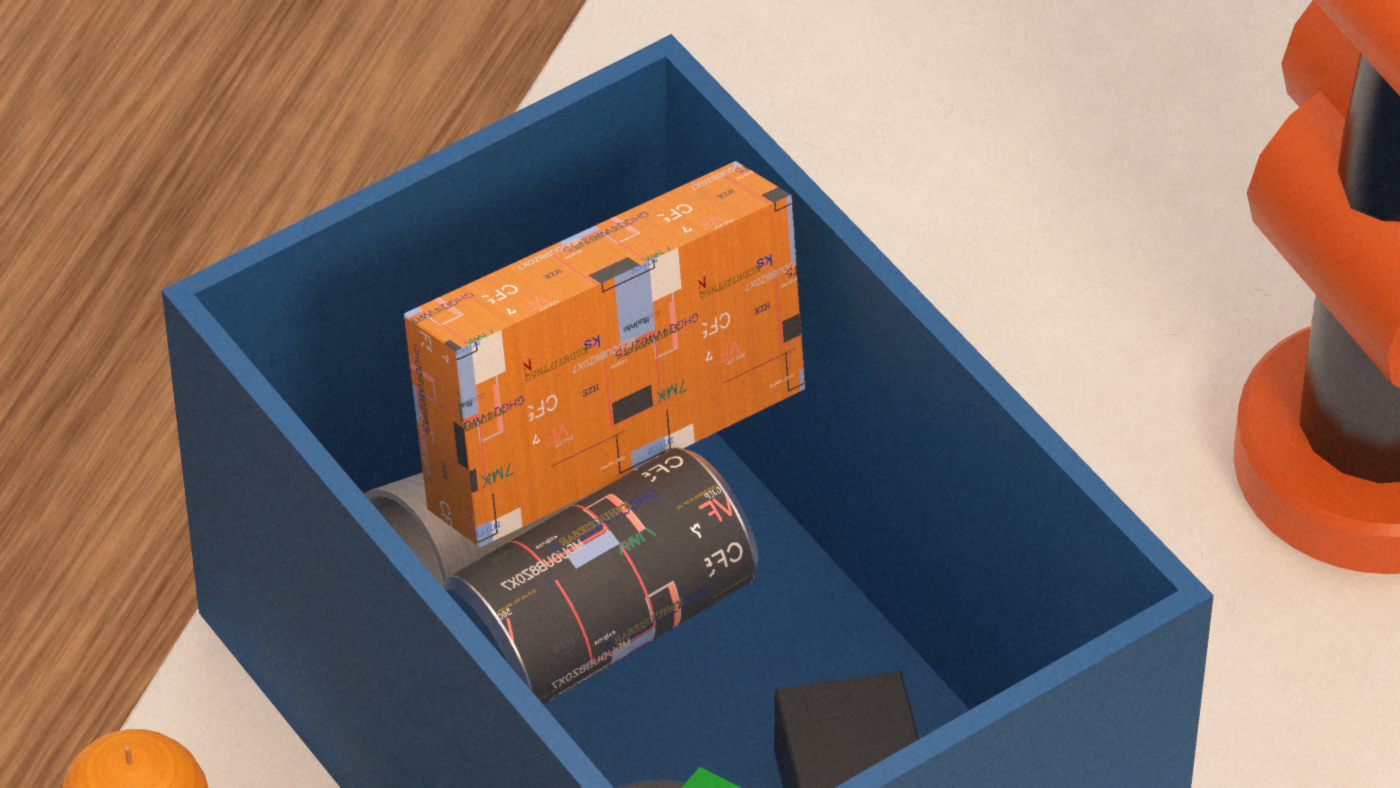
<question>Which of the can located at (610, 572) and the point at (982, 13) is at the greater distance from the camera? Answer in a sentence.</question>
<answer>The point at (982, 13) lies farther out.</answer>
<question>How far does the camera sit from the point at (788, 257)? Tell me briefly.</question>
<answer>Approximately 2.29 m.</answer>
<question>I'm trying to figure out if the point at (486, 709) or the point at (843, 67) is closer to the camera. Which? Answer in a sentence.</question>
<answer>It looks like the point at (486, 709) is nearer.</answer>
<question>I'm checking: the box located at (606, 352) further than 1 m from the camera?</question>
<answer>Yes.</answer>
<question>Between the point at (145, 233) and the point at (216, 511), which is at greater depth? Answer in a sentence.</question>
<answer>The point at (145, 233) is the farther one.</answer>
